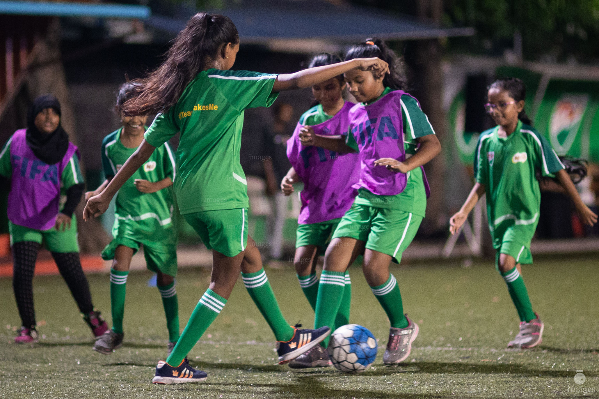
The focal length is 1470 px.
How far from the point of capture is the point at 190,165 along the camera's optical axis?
7.52 meters

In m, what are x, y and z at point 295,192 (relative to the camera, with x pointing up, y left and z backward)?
(0.11, 0.06, -24.23)

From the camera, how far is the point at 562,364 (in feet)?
28.1

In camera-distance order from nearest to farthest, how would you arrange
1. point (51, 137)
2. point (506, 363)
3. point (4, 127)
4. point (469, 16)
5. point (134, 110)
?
point (134, 110)
point (506, 363)
point (51, 137)
point (4, 127)
point (469, 16)

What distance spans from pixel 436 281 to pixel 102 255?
318 inches

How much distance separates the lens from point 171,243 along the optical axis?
398 inches

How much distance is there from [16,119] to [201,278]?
593cm

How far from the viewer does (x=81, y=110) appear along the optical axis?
83.1 ft

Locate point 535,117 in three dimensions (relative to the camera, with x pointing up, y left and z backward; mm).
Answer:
(1901, -5430, -33906)

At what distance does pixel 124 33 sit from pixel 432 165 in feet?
23.5

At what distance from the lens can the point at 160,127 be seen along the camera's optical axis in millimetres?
7656

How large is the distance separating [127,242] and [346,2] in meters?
22.0

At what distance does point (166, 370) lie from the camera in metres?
7.54

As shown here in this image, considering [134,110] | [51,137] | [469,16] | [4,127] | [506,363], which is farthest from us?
[469,16]

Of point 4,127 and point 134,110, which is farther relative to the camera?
point 4,127

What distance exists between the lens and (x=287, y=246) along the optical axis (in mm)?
25187

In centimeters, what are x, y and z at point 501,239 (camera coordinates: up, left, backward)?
(-29, -144, -1052)

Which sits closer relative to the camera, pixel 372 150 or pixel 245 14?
pixel 372 150

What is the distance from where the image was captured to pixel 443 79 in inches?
1161

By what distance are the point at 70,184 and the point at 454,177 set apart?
21945 mm

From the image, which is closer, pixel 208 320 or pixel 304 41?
pixel 208 320

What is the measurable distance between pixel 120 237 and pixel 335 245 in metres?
2.03

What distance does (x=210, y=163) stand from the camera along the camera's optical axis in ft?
24.4
